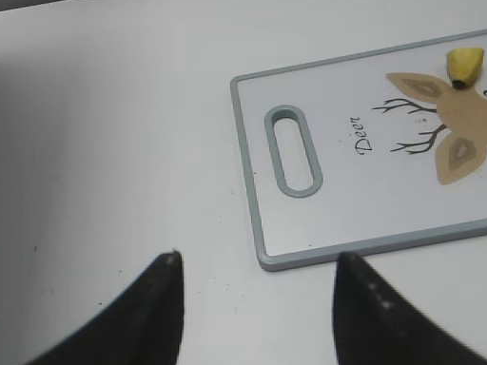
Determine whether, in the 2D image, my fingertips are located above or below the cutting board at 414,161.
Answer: below
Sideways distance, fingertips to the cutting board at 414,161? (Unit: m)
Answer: 0.139 m right
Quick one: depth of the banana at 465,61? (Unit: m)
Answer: 0.434 m
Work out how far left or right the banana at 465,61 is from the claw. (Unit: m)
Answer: 0.196 m right
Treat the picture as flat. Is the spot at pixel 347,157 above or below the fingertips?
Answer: above
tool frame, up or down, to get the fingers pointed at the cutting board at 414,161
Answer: down
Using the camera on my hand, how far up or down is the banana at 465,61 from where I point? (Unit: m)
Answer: 0.007 m up
